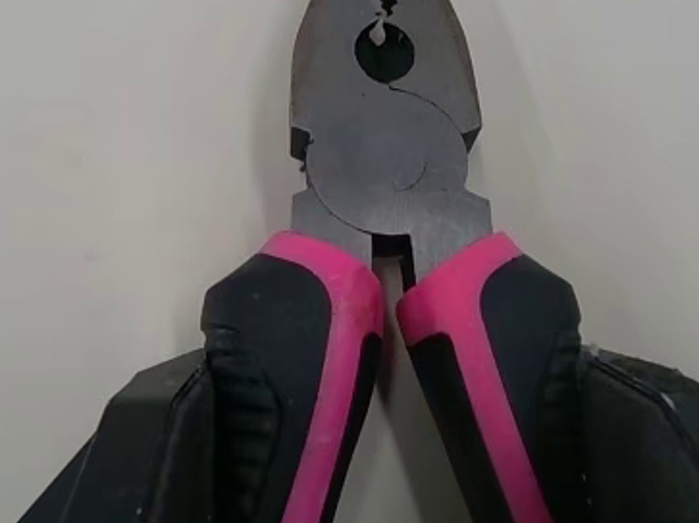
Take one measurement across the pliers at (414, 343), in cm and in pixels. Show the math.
Actual span ≈ 4.4 cm
Endpoints: (213, 376), (578, 317)
Span in pixels = sqrt((578 - 213)^2 + (376 - 317)^2) = 370 px
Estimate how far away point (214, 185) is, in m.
0.112
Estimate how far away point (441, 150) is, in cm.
10.2
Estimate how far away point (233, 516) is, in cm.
8.6
